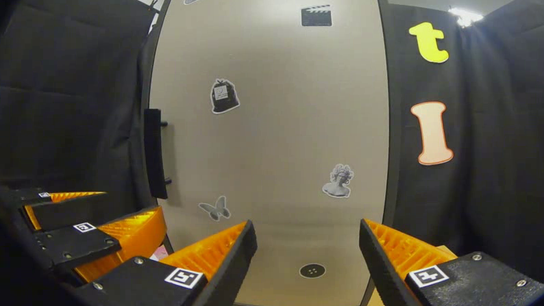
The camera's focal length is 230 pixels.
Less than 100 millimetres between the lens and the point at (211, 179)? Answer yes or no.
No
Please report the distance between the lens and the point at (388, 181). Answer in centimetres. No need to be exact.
27 centimetres
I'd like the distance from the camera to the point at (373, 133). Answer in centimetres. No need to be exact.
27 centimetres
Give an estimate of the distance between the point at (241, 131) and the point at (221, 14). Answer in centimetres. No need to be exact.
22 centimetres
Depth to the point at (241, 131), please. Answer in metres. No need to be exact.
0.30 metres
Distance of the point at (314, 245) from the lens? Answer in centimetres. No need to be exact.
32 centimetres
